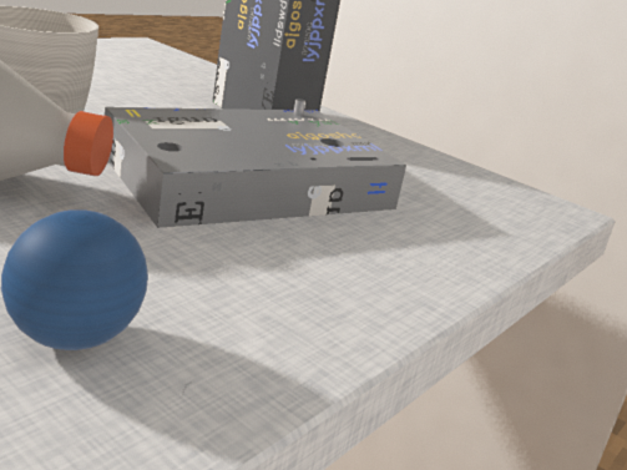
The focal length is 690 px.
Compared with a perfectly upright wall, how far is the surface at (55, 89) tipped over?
6 deg
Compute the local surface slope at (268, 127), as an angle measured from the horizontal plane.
0 deg
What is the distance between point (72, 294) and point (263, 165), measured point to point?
16.2 centimeters
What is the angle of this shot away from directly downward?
65 deg
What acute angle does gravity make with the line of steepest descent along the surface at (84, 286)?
26 deg
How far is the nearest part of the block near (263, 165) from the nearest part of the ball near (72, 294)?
7.4 centimeters
